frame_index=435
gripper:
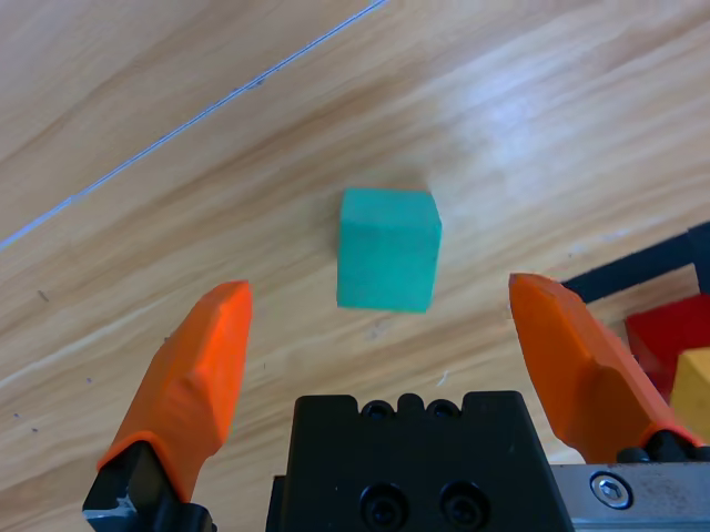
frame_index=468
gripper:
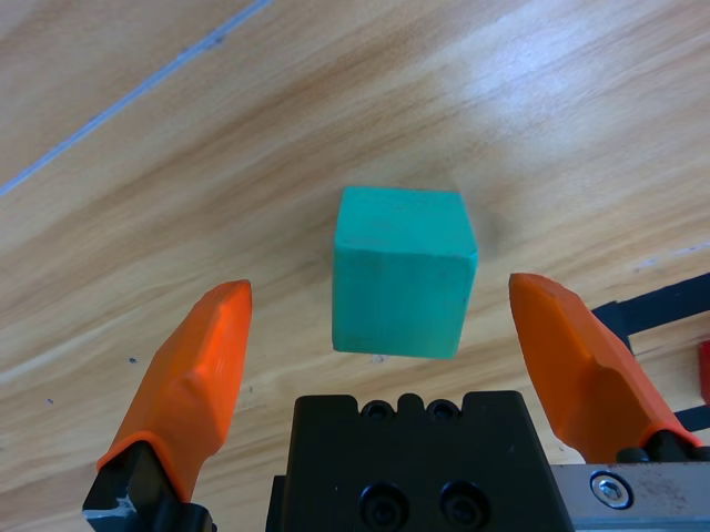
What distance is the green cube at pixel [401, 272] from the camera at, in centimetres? 12.1 cm
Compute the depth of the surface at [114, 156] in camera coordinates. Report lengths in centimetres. 15.0 cm
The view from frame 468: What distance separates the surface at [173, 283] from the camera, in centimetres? 18.1 cm
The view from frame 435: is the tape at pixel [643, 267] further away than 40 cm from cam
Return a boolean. False
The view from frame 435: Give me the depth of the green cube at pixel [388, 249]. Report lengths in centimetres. 17.2 cm
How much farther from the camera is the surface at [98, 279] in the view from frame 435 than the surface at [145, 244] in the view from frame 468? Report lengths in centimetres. 6.4 cm
